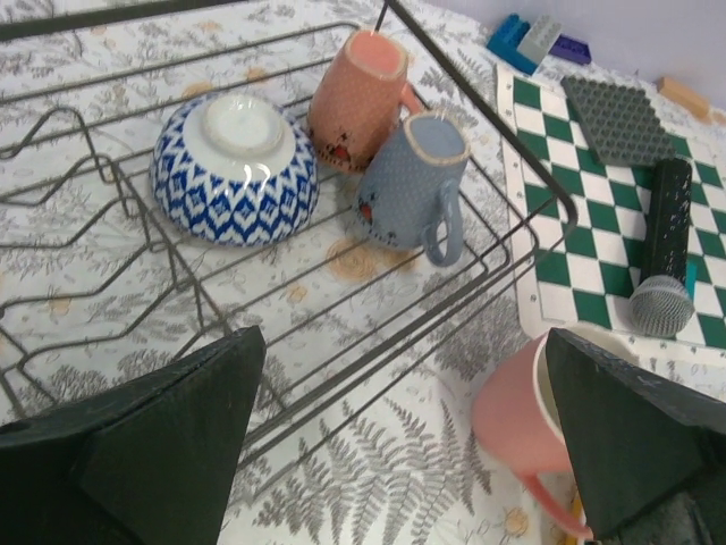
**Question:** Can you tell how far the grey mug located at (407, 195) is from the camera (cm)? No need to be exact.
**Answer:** 32 centimeters

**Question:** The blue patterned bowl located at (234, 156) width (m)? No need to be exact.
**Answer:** 0.10 meters

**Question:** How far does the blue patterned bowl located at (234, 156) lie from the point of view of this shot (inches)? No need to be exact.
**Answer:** 12 inches

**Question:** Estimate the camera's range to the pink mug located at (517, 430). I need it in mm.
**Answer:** 290 millimeters

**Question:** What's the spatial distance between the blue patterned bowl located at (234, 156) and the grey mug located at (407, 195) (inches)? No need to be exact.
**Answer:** 4 inches

